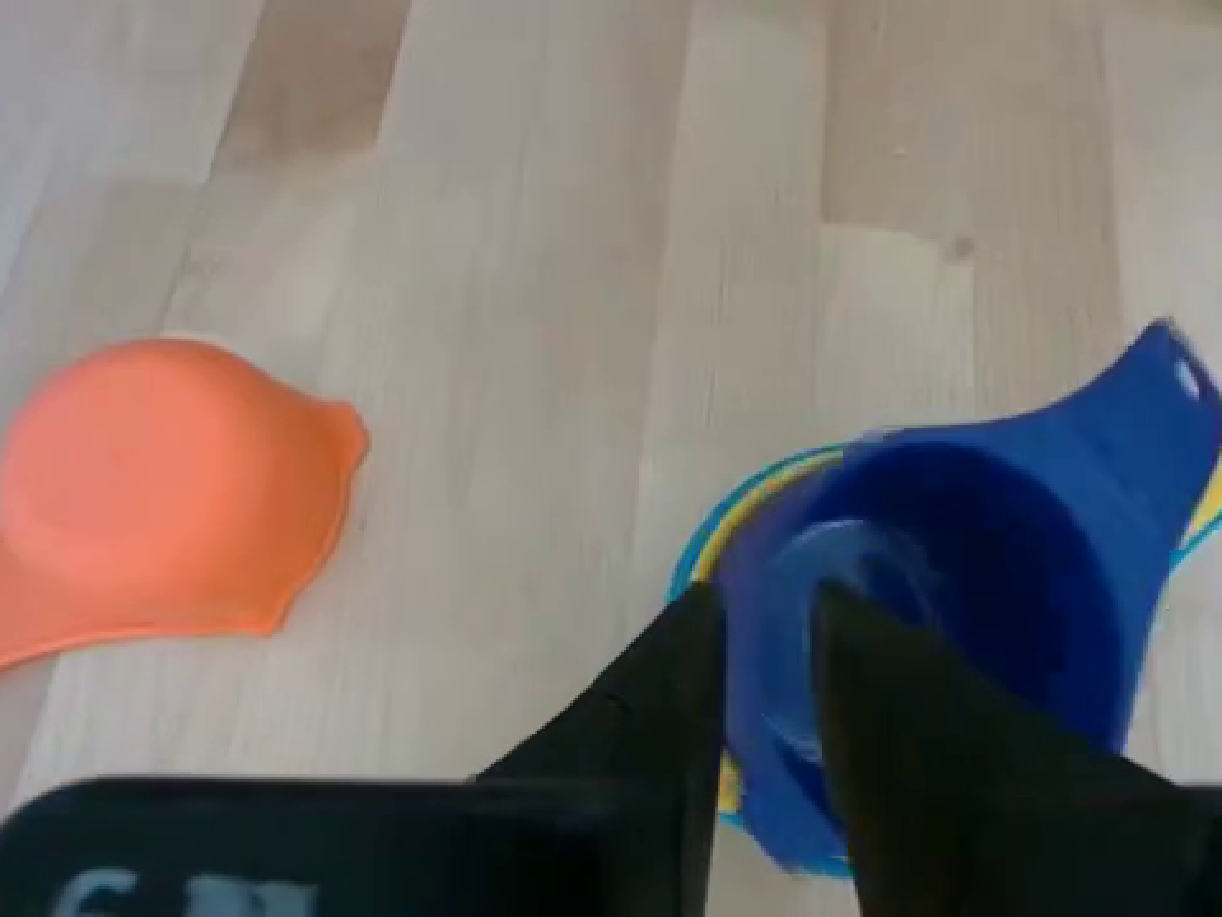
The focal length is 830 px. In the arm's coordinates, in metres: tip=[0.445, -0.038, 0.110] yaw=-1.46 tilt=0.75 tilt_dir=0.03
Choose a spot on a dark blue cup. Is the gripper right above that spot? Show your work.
Dark blue cup: at (961, 587)
Spot straight below the gripper: (699, 707)
Gap right in the image ≈ 0.055 m
Gap up in the image ≈ 0.021 m
Image right, in the arm's axes = (cos(yaw), sin(yaw)) = (cos(-1.46), sin(-1.46)) = (0.111, -0.994)
Image up, in the arm's axes = (-sin(yaw), cos(yaw)) = (0.994, 0.111)
Move = gap right · image right + gap up · image up = 0.055 · (0.111, -0.994) + 0.021 · (0.994, 0.111) = (0.027, -0.052) m
Target = tip + move = (0.445, -0.038) + (0.027, -0.052) = (0.472, -0.090) m
Length of the move = √(0.027² + (-0.052)²) = 0.059 m
Lined up (within 0.02 m)? 0.059 ≥ 0.02, so no
